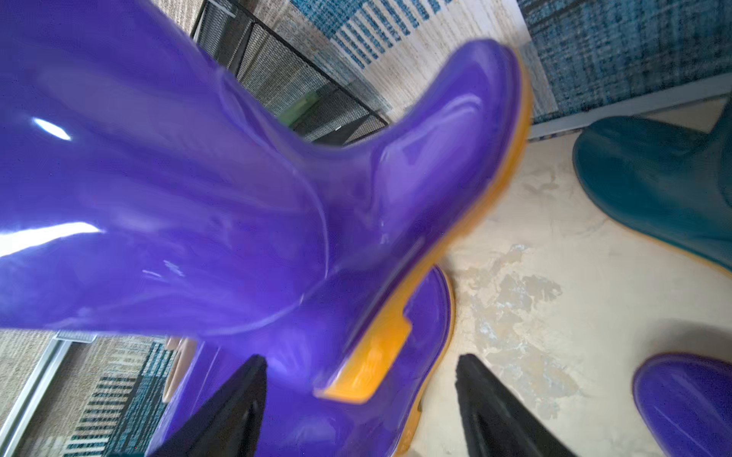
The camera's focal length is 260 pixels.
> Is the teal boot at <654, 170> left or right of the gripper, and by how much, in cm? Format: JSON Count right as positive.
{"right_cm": 23.0}
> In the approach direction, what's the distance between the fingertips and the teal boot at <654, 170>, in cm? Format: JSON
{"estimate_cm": 13.9}
